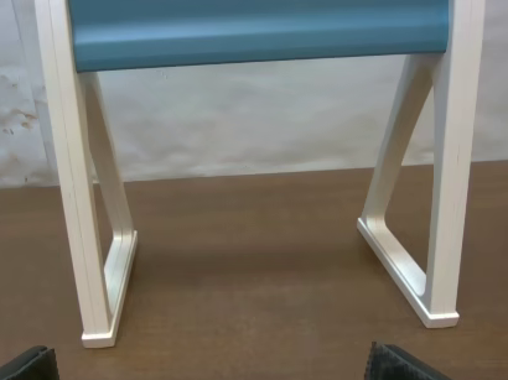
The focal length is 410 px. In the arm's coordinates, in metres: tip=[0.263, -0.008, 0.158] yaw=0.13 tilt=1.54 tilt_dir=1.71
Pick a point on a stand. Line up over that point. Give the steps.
Stand: at (240, 30)
Spot straight below the gripper: below the image
Error right in the image ≈ 0.015 m
Error up in the image ≈ 0.238 m
Image right, in the arm's axes = (cos(yaw), sin(yaw)) = (cos(0.13), sin(0.13)) = (0.992, 0.130)
Image up, in the arm's axes = (-sin(yaw), cos(yaw)) = (-0.130, 0.992)
Move = error right × image right + error up × image up = 0.015 × (0.992, 0.130) + 0.238 × (-0.130, 0.992) = (-0.016, 0.238) m
New position = tip + move = (0.263, -0.008) + (-0.016, 0.238) = (0.247, 0.230) m
Length of the move = √((-0.016)² + 0.238²) = 0.239 m
Lined up already (within 0.02 m)? 0.239 ≥ 0.02, so no
